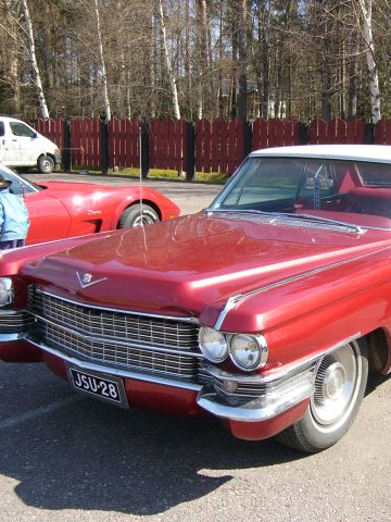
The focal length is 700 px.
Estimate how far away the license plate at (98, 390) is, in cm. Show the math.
Endpoints: (69, 378), (125, 394)
Actual span ≈ 27.4 cm
Span in the image = √((125 - 69)² + (394 - 378)²) = 58 px
Distance from the camera = focal length × actual span / span in the image = 700 × 27.4 / 58 = 330.7 cm
